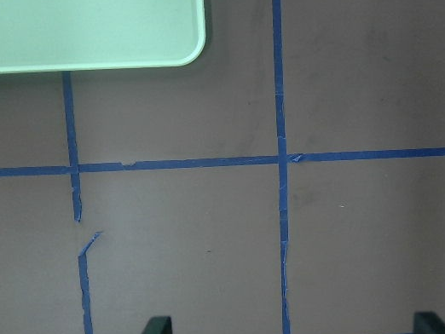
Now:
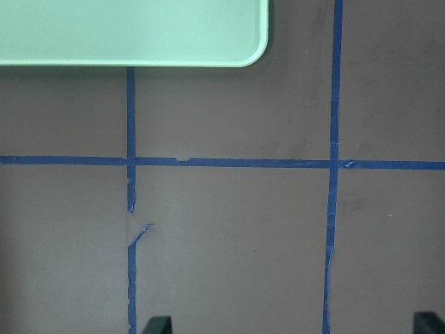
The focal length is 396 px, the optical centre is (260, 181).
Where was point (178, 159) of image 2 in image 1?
[123, 164]
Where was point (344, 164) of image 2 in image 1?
[293, 158]
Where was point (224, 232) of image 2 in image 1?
[176, 234]
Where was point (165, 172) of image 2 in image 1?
[111, 178]
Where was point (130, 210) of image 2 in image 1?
[77, 219]
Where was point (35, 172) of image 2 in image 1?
out of view
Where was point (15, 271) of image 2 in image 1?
out of view
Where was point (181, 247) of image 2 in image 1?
[133, 253]
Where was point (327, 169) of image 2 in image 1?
[276, 165]
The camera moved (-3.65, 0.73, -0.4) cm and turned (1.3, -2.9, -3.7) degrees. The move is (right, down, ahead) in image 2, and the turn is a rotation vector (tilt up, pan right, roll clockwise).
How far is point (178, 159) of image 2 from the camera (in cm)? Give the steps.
Same point in image 1: (123, 164)
Lens distortion: small
Without the rotation = (123, 164) rotated by (-1.3, 2.9, 3.7) degrees = (146, 165)
Disparity in x = 146 - 178 = -32 px
Pixels from centre = 146 - 260 = -114 px
Depth = (focal length * move right - pixels from centre * move ahead) / disparity = (396 * (-3.65) - (-114) * (-0.4)) / (-32) = (-1445.4 - 45.6) / (-32) = -1491 / (-32) = 46.6 cm
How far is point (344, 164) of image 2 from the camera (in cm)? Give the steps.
Same point in image 1: (293, 158)
Lens distortion: small
Without the rotation = (293, 158) rotated by (-1.3, 2.9, 3.7) degrees = (314, 170)
Disparity in x = 314 - 344 = -30 px
Pixels from centre = 314 - 260 = 54 px
Depth = (focal length * move right - pixels from centre * move ahead) / disparity = (396 * (-3.65) - 54 * (-0.4)) / (-30) = (-1445.4 - (-21.6)) / (-30) = -1423.8 / (-30) = 47.5 cm
